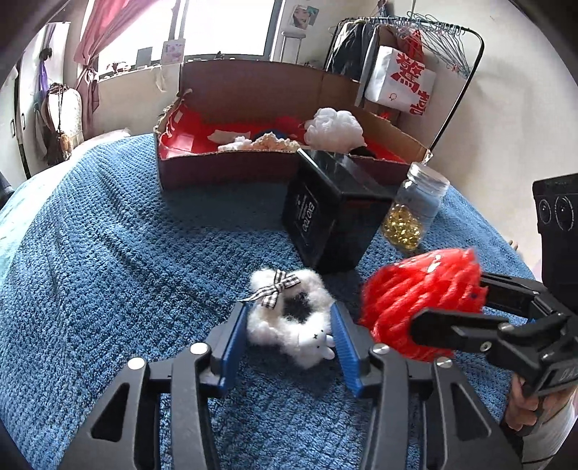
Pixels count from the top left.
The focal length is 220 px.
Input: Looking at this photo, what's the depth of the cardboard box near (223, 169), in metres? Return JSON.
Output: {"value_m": 0.195}
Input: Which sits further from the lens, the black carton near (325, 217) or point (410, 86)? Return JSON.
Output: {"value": "point (410, 86)"}
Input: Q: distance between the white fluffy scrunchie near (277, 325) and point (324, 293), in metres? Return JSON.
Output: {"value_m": 0.033}
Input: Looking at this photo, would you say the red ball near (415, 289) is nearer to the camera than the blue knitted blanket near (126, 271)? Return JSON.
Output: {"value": true}
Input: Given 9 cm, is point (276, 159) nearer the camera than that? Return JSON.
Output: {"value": false}
